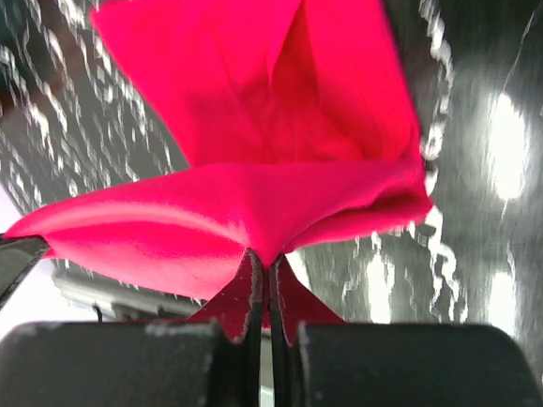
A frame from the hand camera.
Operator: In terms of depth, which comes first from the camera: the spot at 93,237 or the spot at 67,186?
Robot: The spot at 93,237.
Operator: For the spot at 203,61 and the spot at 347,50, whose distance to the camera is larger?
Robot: The spot at 203,61.
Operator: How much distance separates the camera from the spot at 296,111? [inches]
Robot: 11 inches.
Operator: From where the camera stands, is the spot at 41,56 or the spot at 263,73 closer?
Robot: The spot at 263,73.
